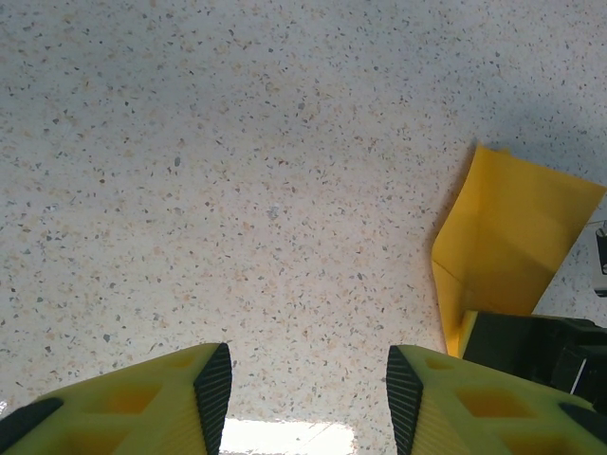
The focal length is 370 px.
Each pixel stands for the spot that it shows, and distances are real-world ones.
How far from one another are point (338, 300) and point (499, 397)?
17.8 centimetres

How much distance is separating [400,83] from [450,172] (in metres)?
0.074

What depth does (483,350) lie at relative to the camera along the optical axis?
0.227 meters

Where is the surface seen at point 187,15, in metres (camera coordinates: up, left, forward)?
(0.125, 0.069, 0.216)

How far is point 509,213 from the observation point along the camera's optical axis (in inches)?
10.64

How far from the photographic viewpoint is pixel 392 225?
25.7 cm

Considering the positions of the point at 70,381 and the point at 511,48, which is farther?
the point at 511,48

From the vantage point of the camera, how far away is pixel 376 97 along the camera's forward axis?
255mm

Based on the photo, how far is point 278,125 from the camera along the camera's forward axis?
0.233m

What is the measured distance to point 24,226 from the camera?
19.0 cm

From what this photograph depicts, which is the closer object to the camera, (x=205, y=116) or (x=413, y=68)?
(x=205, y=116)

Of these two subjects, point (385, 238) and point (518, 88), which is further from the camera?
point (518, 88)

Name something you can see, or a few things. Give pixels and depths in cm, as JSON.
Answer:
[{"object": "paper", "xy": [512, 237], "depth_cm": 26.9}]

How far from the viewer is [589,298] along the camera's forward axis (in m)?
0.317

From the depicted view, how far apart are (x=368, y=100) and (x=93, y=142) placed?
0.173 meters

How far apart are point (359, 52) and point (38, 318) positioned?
25.1 cm

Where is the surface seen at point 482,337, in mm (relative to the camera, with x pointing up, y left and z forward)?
(-70, -112, 230)

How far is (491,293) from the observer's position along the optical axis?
0.273m
